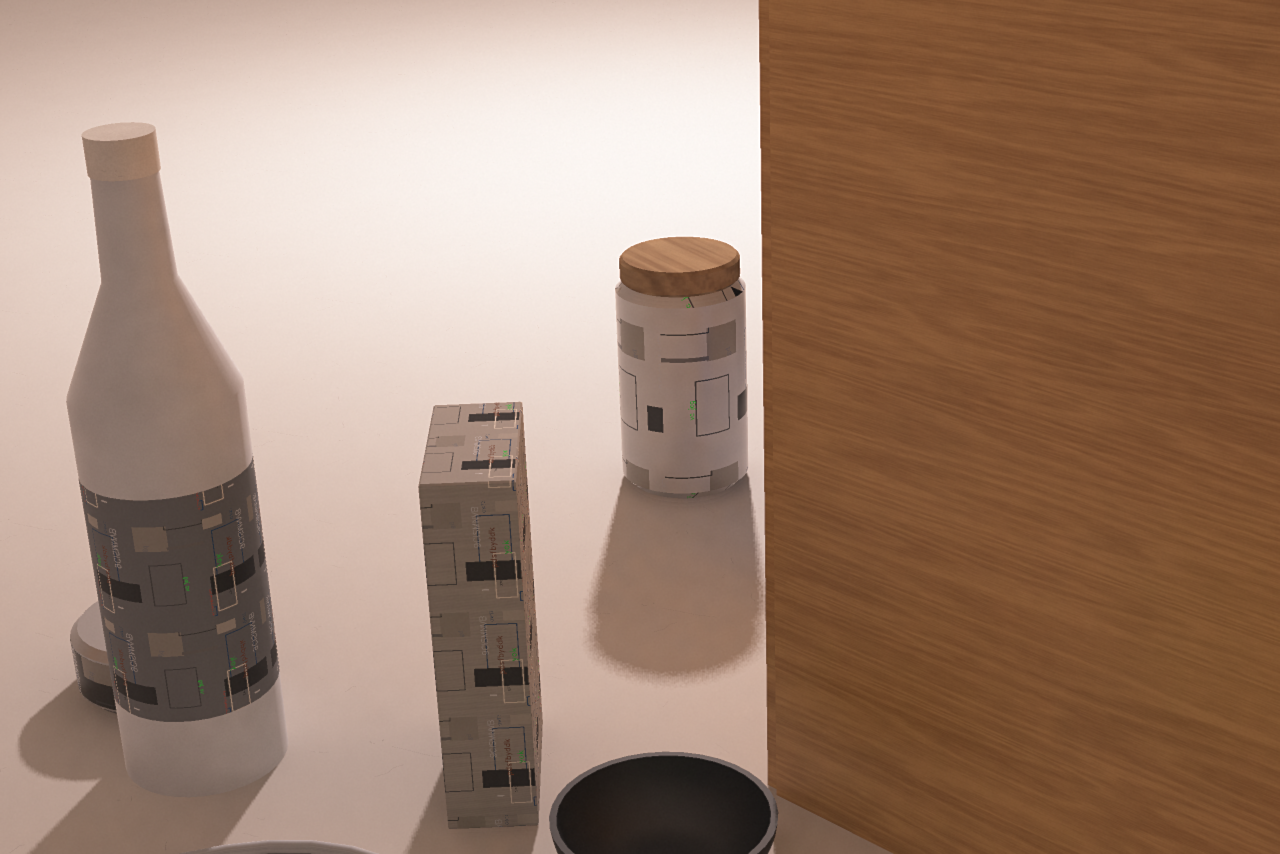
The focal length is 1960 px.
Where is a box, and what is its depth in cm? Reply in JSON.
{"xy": [483, 613], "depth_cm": 82.2}
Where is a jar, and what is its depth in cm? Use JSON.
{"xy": [682, 366], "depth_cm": 113.0}
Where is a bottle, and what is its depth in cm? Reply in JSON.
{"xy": [170, 501], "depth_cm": 83.8}
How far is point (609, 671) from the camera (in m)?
0.99
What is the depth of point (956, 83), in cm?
69.1
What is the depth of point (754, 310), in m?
1.47
